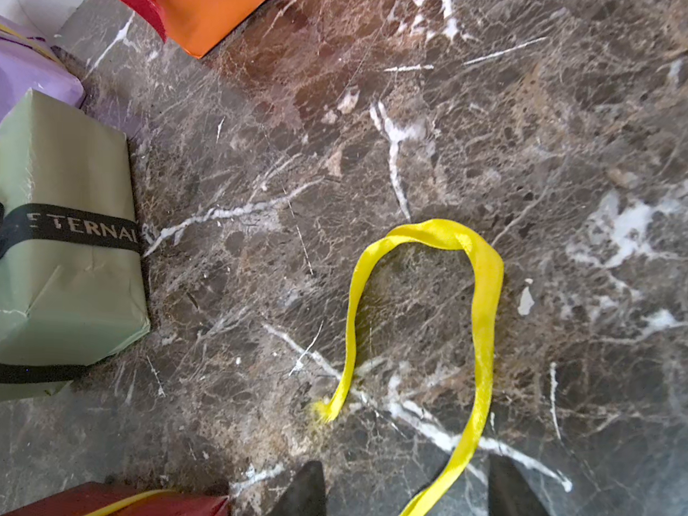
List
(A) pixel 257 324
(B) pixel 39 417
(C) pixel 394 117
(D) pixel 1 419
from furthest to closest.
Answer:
(D) pixel 1 419 → (B) pixel 39 417 → (A) pixel 257 324 → (C) pixel 394 117

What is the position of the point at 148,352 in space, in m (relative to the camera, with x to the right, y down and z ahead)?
(-0.135, 0.063, 0.284)

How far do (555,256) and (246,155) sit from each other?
0.20m

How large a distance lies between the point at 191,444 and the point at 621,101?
0.29 meters

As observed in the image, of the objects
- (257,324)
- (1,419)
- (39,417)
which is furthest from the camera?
(1,419)

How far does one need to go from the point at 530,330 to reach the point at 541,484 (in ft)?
0.18

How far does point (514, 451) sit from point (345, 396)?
84 mm

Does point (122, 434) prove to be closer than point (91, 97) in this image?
Yes

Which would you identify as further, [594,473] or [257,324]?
[257,324]

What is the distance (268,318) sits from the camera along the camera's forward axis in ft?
0.74

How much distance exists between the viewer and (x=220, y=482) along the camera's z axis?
22.5 cm

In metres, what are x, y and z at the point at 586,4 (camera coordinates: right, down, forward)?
(0.110, -0.108, 0.151)

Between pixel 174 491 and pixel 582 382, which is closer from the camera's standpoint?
pixel 582 382

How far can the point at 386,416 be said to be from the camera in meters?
0.17

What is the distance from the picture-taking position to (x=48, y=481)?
0.33 m

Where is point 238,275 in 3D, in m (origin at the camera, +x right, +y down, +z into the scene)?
(-0.065, 0.011, 0.245)

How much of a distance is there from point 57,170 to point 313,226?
7.43 inches

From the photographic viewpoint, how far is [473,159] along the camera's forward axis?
0.553 feet

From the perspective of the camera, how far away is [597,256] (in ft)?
0.43

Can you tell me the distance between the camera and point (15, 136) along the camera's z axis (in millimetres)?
292

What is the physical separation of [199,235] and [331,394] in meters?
0.15

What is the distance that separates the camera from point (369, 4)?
8.79 inches

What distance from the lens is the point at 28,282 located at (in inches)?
9.40
